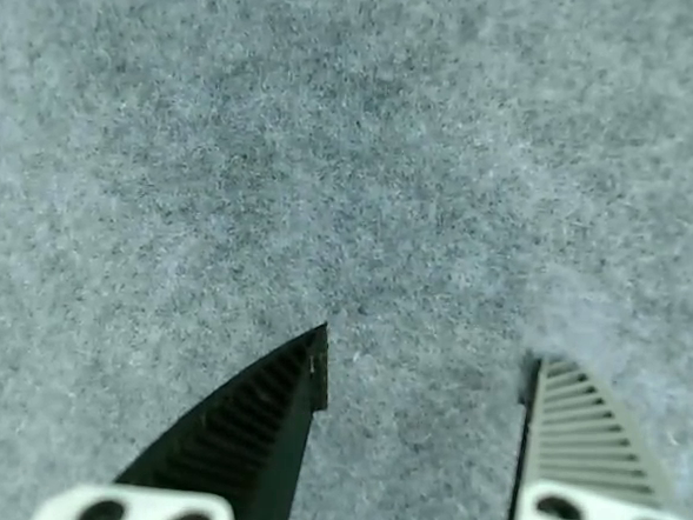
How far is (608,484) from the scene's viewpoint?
80 millimetres

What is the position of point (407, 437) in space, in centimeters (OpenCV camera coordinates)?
(1.6, 4.6, 13.7)

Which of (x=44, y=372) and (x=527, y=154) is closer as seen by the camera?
(x=527, y=154)

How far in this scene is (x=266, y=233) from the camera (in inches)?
5.59

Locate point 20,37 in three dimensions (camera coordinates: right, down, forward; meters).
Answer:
(-0.093, -0.064, 0.153)

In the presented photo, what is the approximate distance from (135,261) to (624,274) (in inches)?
4.99

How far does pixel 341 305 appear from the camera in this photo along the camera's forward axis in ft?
0.456

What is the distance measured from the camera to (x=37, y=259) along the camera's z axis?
0.153m

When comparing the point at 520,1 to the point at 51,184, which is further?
the point at 51,184

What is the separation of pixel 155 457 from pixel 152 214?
81 millimetres

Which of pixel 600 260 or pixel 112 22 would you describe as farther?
pixel 112 22

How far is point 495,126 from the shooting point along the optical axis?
0.432ft

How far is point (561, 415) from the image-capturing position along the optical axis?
0.099 meters

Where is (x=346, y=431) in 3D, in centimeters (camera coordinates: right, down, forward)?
(0.0, 4.5, 13.9)

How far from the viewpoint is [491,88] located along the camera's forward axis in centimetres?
13.2

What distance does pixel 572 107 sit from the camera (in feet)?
0.422

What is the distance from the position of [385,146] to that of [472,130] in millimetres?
22

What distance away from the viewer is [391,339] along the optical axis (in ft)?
0.450

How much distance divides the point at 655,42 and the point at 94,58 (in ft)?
0.476

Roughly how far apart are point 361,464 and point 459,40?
111 mm
